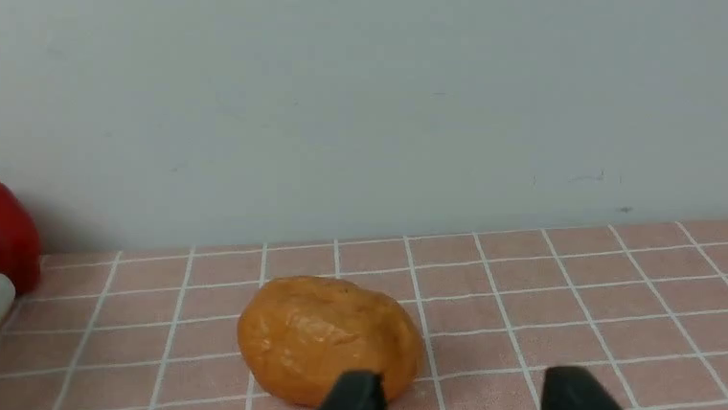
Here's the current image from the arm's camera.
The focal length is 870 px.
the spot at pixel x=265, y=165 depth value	23.1in
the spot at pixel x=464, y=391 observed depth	16.9in
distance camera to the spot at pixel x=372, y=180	23.2in
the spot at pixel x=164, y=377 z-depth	18.3in
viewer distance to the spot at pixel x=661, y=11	21.0in
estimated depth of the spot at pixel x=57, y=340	20.0in
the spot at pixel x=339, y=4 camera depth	21.2in
